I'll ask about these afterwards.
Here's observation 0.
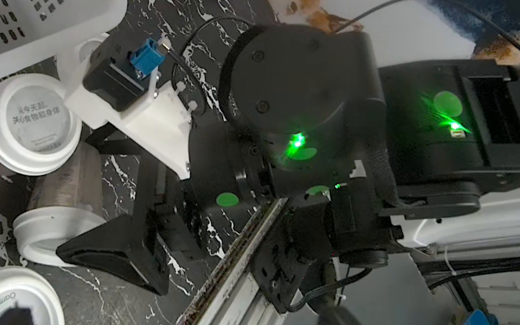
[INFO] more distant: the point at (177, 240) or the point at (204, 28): The point at (204, 28).
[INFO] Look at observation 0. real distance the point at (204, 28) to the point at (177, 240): 350 mm.
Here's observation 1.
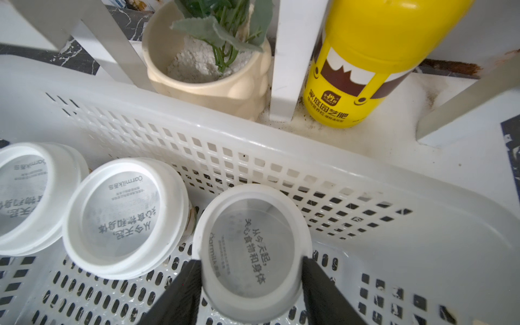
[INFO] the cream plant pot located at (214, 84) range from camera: 120 mm.
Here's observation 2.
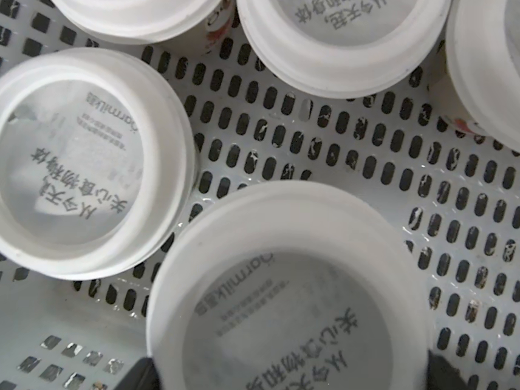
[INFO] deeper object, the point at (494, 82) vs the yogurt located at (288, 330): The point at (494, 82).
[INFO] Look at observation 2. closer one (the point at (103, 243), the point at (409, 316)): The point at (409, 316).
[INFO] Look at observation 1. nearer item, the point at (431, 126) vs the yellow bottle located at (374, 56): The yellow bottle located at (374, 56).
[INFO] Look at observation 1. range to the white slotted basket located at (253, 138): 100 mm.
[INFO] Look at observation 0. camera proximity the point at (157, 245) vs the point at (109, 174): The point at (157, 245).
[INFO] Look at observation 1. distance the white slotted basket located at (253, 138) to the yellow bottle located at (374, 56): 93 mm.
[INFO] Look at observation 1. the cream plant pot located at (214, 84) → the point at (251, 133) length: 46 mm.
